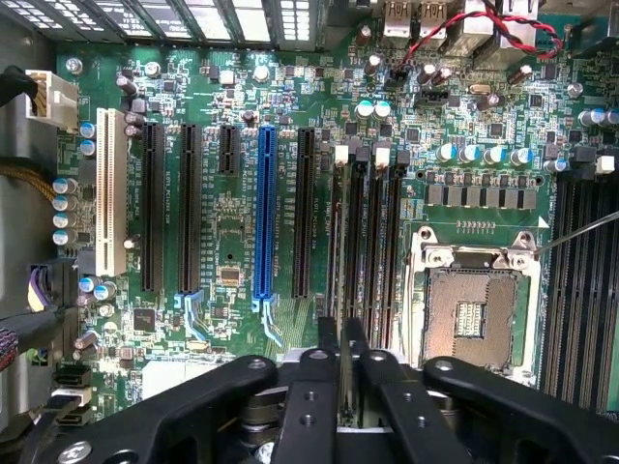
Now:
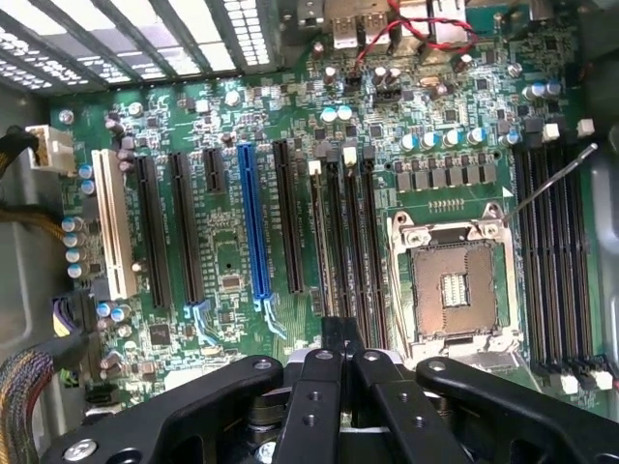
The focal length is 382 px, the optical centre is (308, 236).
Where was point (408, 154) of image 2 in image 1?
[444, 165]
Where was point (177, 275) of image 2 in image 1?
[172, 258]
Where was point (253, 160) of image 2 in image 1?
[274, 146]
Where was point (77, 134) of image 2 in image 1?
[84, 87]
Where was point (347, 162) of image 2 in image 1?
[378, 164]
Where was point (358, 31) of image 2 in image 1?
[412, 20]
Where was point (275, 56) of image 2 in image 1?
[316, 34]
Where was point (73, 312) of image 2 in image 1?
[52, 283]
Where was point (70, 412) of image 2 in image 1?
[34, 391]
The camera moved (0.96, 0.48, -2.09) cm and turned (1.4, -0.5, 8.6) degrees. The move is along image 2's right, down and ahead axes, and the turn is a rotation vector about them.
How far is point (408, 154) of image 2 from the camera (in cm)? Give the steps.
In image 1: (444, 165)
Lens distortion: small
With the camera's turn undone = (444, 165) rotated by (-1.4, 0.5, -8.6) degrees = (436, 155)
Disparity in x = 436 - 408 = 28 px
Pixels from centre = 436 - 308 = 128 px
Depth = (focal length * move right - pixels from centre * move ahead) / disparity = (382 * 0.96 - 128 * (-2.09)) / 28 = (366.72 - (-267.52)) / 28 = 634.24 / 28 = 22.7 cm
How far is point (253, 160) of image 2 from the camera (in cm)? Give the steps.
In image 1: (274, 146)
Lens distortion: small
With the camera's turn undone = (274, 146) rotated by (-1.4, 0.5, -8.6) degrees = (265, 162)
Disparity in x = 265 - 253 = 12 px
Pixels from centre = 265 - 308 = -43 px
Depth = (focal length * move right - pixels from centre * move ahead) / disparity = (382 * 0.96 - (-43) * (-2.09)) / 12 = (366.72 - 89.87) / 12 = 276.85 / 12 = 23.1 cm
